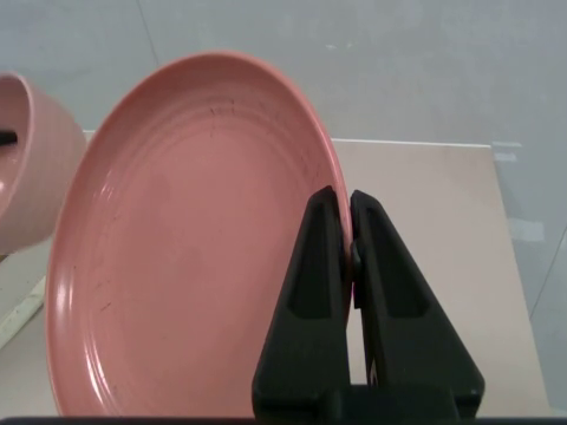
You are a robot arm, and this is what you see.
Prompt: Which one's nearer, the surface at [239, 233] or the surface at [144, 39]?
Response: surface at [239, 233]

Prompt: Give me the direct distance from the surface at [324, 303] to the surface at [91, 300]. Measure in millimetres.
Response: 148

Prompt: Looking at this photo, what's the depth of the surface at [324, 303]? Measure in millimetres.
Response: 80

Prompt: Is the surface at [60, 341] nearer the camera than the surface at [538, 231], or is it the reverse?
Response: surface at [60, 341]

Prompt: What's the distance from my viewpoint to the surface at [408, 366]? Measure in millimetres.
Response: 66

